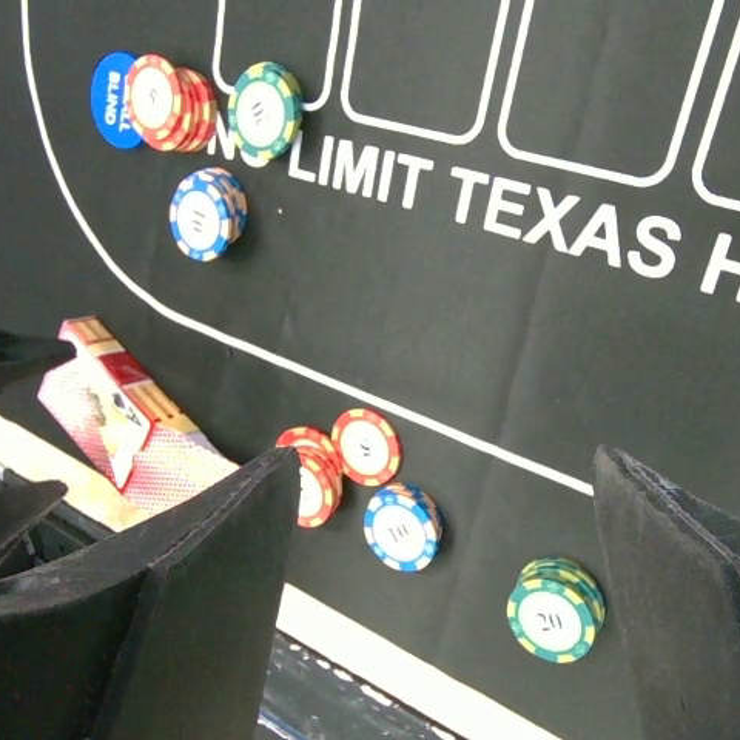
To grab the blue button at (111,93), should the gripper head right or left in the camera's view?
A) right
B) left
B

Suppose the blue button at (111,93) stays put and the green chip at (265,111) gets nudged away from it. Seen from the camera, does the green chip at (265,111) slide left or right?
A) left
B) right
B

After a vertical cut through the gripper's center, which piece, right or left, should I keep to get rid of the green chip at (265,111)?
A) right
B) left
A

